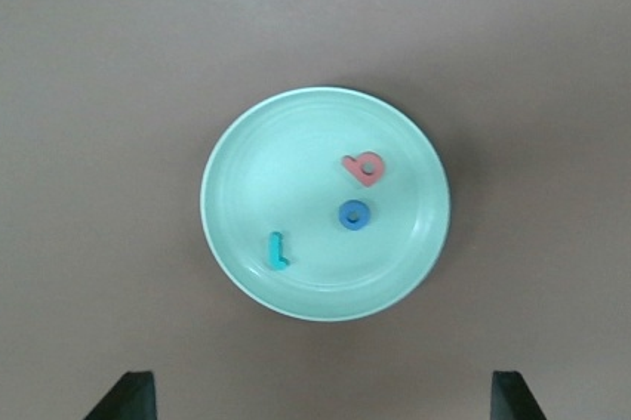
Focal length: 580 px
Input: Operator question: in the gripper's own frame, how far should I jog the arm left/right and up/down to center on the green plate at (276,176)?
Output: Left 6 cm and up 3 cm
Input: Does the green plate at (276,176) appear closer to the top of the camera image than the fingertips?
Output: Yes
